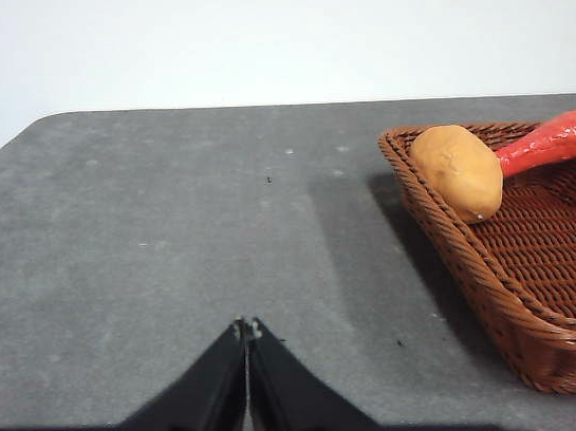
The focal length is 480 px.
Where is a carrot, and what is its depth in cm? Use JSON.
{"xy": [540, 144], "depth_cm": 40.8}
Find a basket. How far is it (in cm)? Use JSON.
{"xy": [493, 269], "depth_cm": 25.5}
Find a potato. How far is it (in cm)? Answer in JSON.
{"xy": [458, 172], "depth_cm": 36.3}
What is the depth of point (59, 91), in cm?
72.3
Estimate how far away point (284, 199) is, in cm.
47.0
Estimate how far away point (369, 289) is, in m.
0.345
